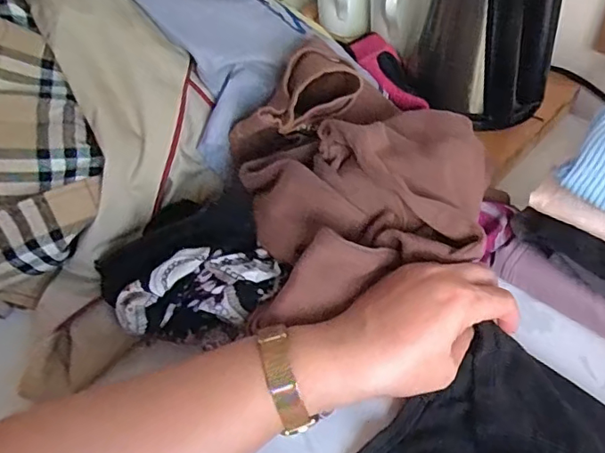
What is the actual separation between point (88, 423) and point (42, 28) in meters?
0.272

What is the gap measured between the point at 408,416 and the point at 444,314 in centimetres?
8.3

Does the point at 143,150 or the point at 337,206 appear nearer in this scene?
the point at 337,206

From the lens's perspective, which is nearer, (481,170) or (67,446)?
(67,446)

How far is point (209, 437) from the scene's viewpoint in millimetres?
296

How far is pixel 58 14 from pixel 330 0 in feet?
1.180

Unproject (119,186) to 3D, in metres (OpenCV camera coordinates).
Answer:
(-0.124, -0.027, 0.401)

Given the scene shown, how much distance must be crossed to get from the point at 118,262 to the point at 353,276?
18.8 cm

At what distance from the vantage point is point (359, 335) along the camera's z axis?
0.303 metres

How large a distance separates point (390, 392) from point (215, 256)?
14.1 cm

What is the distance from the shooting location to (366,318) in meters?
0.311

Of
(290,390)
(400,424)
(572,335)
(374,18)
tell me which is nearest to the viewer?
(290,390)

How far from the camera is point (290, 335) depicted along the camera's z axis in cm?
31.0

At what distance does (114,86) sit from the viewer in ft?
1.317

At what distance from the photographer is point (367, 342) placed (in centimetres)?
29.7

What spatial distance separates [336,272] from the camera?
33.1 cm

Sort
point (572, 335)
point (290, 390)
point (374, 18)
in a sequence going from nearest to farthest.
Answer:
point (290, 390), point (572, 335), point (374, 18)

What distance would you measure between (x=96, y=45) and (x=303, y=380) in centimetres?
27.5

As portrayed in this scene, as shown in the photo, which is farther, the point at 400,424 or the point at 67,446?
the point at 400,424

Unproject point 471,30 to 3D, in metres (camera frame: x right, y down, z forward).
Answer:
(0.163, -0.188, 0.506)

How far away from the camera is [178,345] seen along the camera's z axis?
1.254 feet

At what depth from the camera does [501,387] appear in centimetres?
33.7

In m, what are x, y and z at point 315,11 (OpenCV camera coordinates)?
(0.020, -0.281, 0.720)
